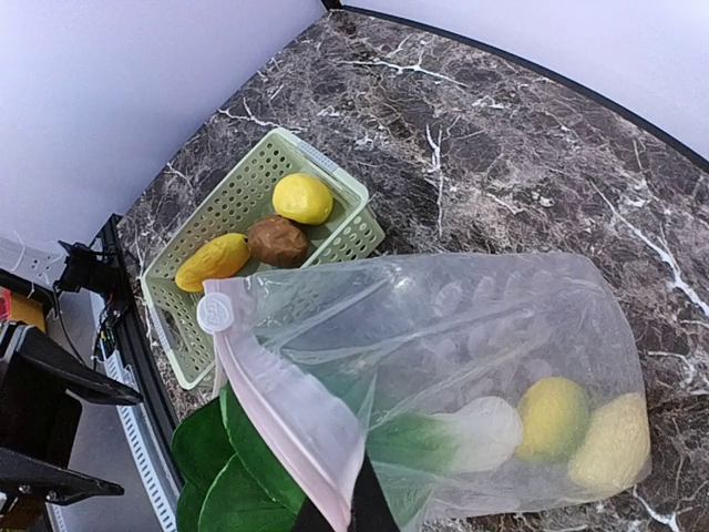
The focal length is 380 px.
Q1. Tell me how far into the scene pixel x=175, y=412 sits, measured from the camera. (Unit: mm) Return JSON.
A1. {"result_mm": 481}

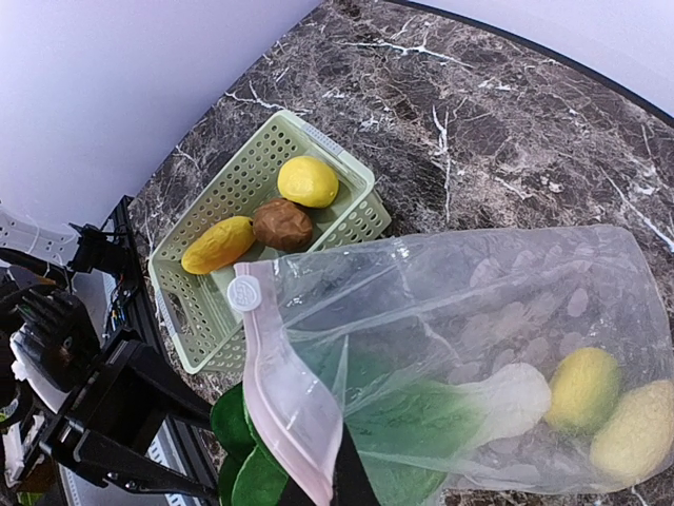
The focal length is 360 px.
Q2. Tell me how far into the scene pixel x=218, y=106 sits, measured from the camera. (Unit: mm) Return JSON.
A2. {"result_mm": 708}

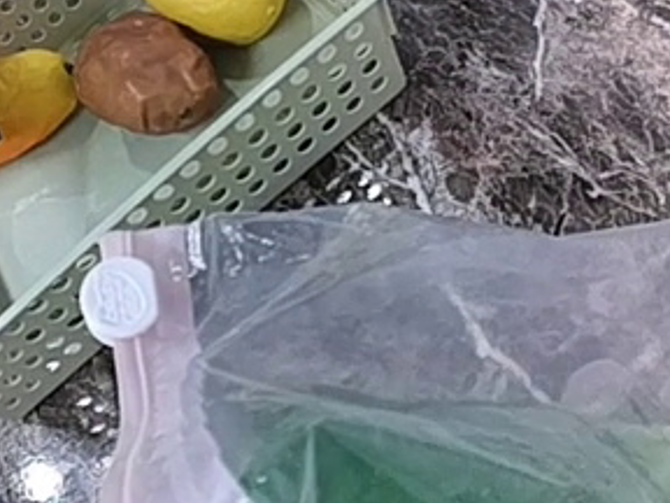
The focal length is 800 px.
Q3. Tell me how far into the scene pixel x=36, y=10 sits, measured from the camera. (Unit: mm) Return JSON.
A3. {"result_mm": 440}

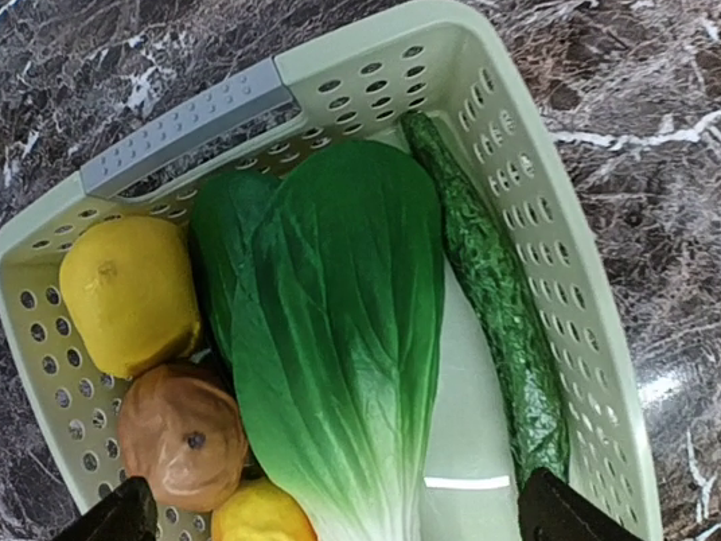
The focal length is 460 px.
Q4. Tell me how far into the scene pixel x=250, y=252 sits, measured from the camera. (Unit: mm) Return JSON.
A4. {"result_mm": 155}

